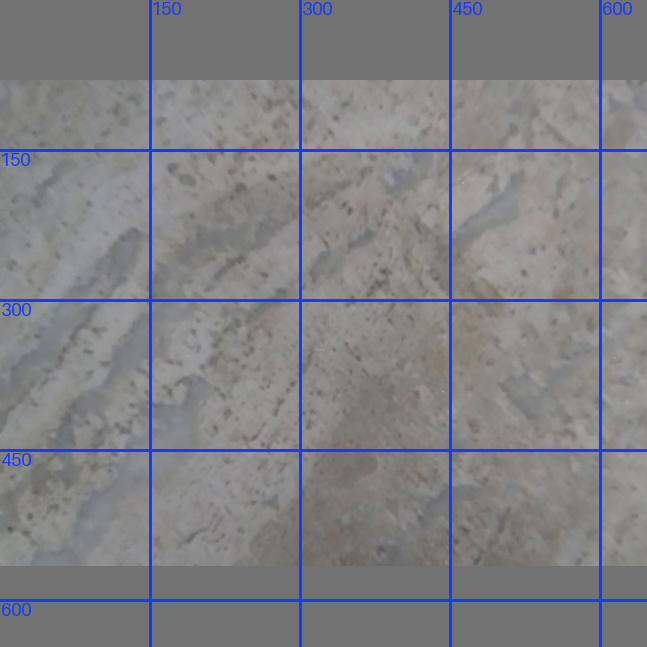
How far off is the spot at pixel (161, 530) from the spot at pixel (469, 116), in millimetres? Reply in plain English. 87 millimetres
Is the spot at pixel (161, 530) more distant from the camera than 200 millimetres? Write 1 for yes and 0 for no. 0
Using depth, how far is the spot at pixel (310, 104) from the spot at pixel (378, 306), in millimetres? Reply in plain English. I'd say 36 millimetres.
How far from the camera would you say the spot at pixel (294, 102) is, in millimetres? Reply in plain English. That's 102 millimetres.
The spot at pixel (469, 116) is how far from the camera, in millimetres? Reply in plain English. 99 millimetres, roughly.
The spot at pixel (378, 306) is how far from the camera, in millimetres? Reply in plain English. That's 98 millimetres.
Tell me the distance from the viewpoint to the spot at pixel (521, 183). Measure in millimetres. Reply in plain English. Somewhere near 97 millimetres.
